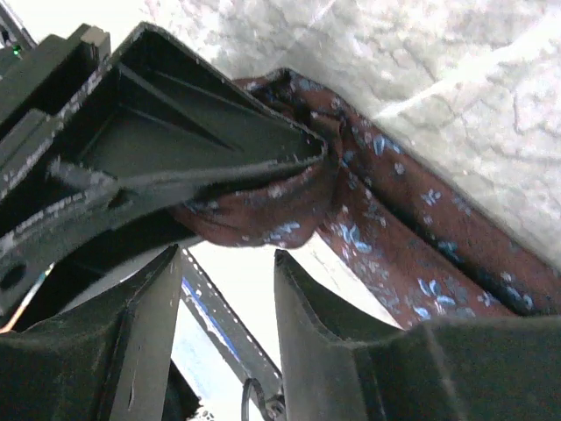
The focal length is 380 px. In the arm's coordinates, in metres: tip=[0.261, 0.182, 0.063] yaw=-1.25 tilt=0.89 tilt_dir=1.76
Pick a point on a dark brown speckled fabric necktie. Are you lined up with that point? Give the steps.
Dark brown speckled fabric necktie: at (439, 263)
Where the gripper would land if it went straight down: (321, 197)
Offset right in the image ≈ 0.057 m
Offset up in the image ≈ 0.014 m (as if seen from straight overhead; perspective puts the point's pixel below the landing spot)
Image right, in the arm's axes = (cos(yaw), sin(yaw)) = (cos(-1.25), sin(-1.25)) = (0.315, -0.949)
Image up, in the arm's axes = (-sin(yaw), cos(yaw)) = (0.949, 0.315)
Move = offset right × image right + offset up × image up = 0.057 × (0.315, -0.949) + 0.014 × (0.949, 0.315) = (0.031, -0.050) m
Goal = tip + move = (0.261, 0.182) + (0.031, -0.050) = (0.292, 0.132) m
Length of the move = √(0.031² + (-0.050)²) = 0.059 m
Lined up (within 0.02 m)? 0.059 ≥ 0.02, so no
